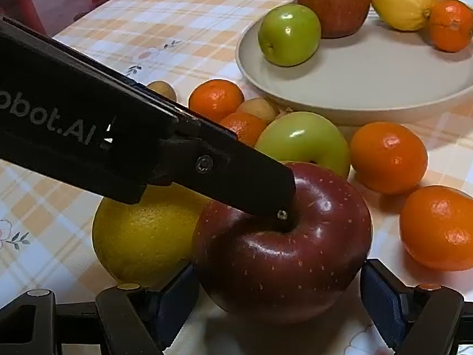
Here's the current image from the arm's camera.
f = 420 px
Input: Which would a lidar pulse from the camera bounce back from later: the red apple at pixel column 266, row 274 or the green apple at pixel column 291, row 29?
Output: the green apple
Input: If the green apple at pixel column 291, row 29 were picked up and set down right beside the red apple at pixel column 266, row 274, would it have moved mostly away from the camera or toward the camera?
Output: toward the camera
